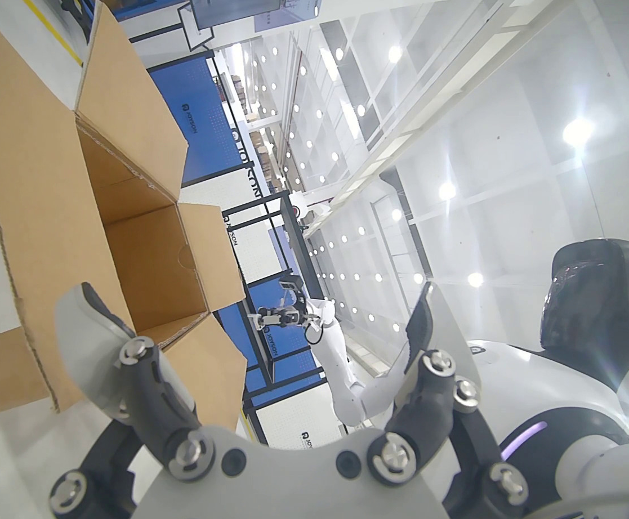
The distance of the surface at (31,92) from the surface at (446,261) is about 19.8 feet.
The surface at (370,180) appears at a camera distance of 22.0 feet.
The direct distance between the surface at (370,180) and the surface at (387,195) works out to 2.0 feet.
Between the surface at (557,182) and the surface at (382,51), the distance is 11.7 feet.
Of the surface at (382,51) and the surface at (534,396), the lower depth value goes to the surface at (534,396).
